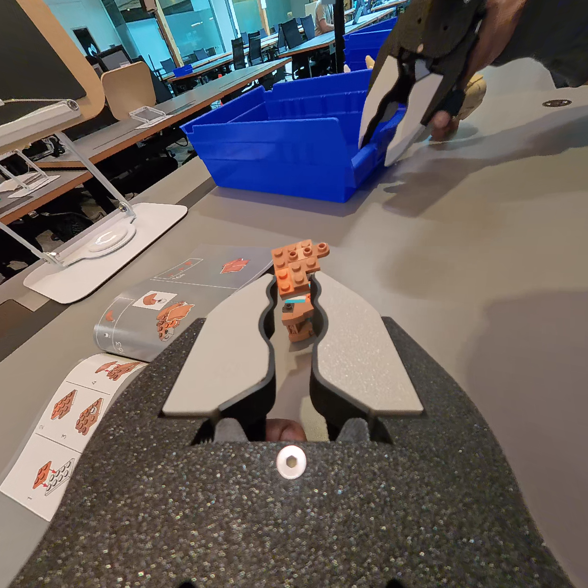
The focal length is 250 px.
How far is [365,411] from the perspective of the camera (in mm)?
63

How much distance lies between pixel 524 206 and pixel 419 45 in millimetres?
196

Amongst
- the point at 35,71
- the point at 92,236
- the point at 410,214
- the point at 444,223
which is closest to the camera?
the point at 444,223

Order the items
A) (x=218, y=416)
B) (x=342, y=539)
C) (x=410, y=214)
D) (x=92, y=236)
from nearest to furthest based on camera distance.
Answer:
(x=342, y=539)
(x=218, y=416)
(x=410, y=214)
(x=92, y=236)

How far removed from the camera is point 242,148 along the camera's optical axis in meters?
0.354

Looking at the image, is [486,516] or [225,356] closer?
[486,516]

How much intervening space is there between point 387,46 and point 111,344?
16.41 inches

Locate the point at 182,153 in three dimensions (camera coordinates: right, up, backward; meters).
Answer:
(-1.723, 2.167, -3.808)

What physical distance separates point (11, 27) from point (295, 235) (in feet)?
1.422

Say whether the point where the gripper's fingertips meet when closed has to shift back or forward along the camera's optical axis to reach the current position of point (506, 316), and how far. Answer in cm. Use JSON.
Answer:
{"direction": "forward", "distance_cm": 3.9}

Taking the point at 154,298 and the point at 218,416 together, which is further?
the point at 154,298

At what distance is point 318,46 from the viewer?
2.968m

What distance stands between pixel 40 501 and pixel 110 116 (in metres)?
2.578

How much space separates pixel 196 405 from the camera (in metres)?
0.065

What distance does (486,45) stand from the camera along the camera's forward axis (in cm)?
24.7

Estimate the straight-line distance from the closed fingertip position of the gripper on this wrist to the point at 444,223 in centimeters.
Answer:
21.2

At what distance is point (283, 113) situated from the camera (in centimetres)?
48.8

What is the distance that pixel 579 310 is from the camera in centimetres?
17.5

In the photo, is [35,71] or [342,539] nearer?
[342,539]

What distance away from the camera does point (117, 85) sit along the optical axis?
1418 mm

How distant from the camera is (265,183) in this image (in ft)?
1.279

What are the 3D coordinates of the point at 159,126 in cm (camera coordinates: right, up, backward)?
(-83.1, 103.1, -152.3)

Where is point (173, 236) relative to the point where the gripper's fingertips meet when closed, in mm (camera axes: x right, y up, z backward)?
(-180, 77, -227)

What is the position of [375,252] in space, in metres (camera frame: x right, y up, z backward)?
(0.086, 0.044, -0.258)

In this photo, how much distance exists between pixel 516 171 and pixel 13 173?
2.430 metres

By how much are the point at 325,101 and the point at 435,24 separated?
226 millimetres

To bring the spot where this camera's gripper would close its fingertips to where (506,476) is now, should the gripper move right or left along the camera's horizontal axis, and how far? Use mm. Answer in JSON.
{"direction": "right", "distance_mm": 44}
